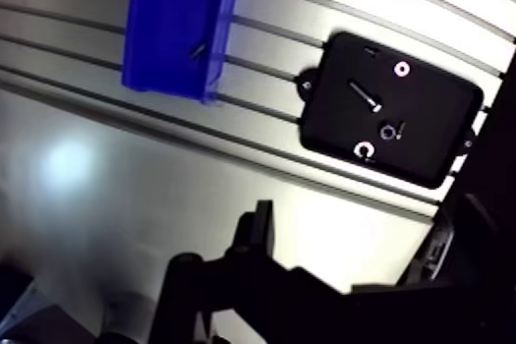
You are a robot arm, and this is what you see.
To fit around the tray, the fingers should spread 5.9 inches.
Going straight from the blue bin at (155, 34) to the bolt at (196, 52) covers 2.3 inches.
